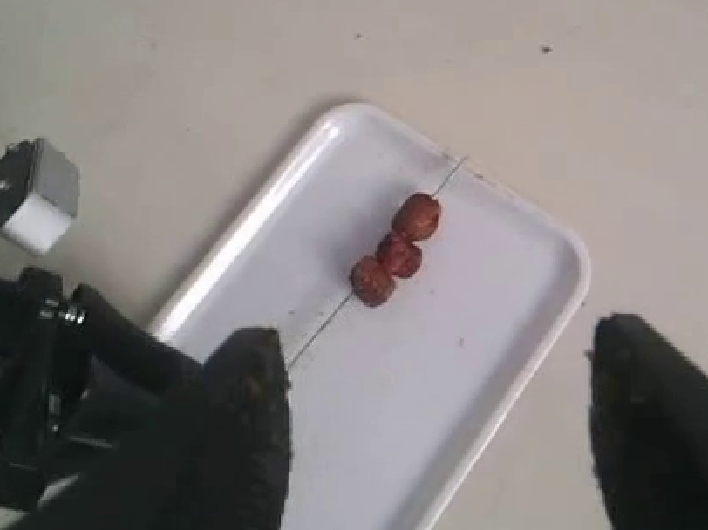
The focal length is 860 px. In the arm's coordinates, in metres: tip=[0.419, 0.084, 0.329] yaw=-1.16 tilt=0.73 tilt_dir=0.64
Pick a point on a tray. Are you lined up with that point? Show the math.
Tray: pixel (462, 372)
Spot straight below the gripper: (549, 442)
Error right in the image ≈ -0.045 m
Error up in the image ≈ 0.035 m
Image right, in the arm's axes = (cos(yaw), sin(yaw)) = (cos(-1.16), sin(-1.16)) = (0.399, -0.917)
Image up, in the arm's axes = (-sin(yaw), cos(yaw)) = (0.917, 0.399)
Move = error right × image right + error up × image up = -0.045 × (0.399, -0.917) + 0.035 × (0.917, 0.399) = (0.014, 0.055) m
Target = tip + move = (0.419, 0.084) + (0.014, 0.055) = (0.433, 0.139) m
Length of the move = √(0.014² + 0.055²) = 0.057 m
Lined up (within 0.02 m)? 0.057 ≥ 0.02, so no
